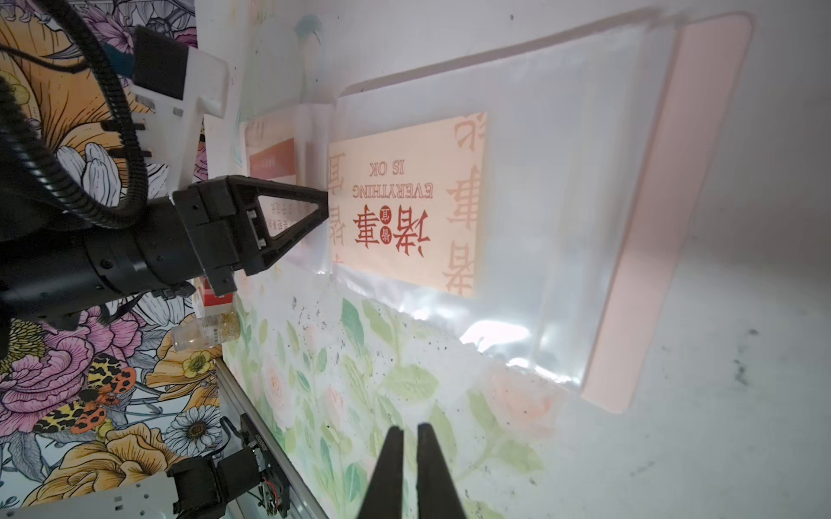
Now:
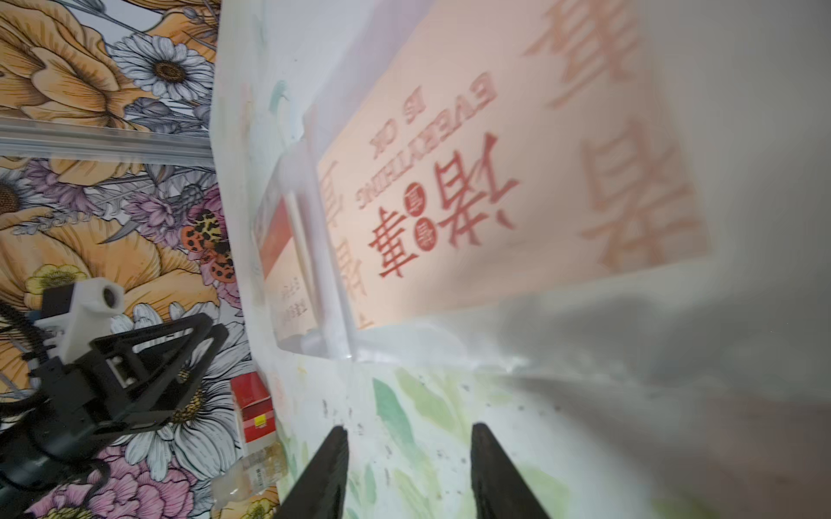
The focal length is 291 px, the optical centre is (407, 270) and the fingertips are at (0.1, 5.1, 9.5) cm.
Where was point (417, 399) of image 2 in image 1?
[372, 321]
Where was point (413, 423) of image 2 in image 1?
[365, 333]
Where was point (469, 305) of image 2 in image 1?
[398, 280]
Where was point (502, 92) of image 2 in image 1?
[434, 198]
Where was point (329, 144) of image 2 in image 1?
[345, 139]
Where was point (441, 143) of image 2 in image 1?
[405, 198]
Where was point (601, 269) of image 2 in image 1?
[445, 288]
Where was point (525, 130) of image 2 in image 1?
[437, 221]
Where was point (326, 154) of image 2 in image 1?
[340, 143]
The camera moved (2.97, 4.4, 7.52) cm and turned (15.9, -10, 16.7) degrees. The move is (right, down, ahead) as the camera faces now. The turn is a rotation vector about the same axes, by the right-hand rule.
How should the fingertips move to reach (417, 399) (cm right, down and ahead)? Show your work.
Same point in image 1: (372, 321)
Lens distortion: small, but non-square pixels can throw off triangulation
Depth ≈ 15.9 cm
Right of the camera ≈ 0.6 cm
Down from the camera ≈ 6.6 cm
Offset = (right, down, depth) - fingertips = (0.6, 6.6, 15.9) - (0.1, 5.1, 9.5) = (0.5, 1.5, 6.4) cm
Between the fingers? no
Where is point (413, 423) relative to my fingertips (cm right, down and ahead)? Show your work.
Same point in image 1: (365, 333)
Lens distortion: small, but non-square pixels can throw off triangulation
Depth ≈ 16.7 cm
Right of the camera ≈ 0.3 cm
Down from the camera ≈ 8.1 cm
Offset = (right, down, depth) - fingertips = (0.3, 8.1, 16.7) - (0.1, 5.1, 9.5) = (0.2, 3.0, 7.2) cm
Between the fingers? no
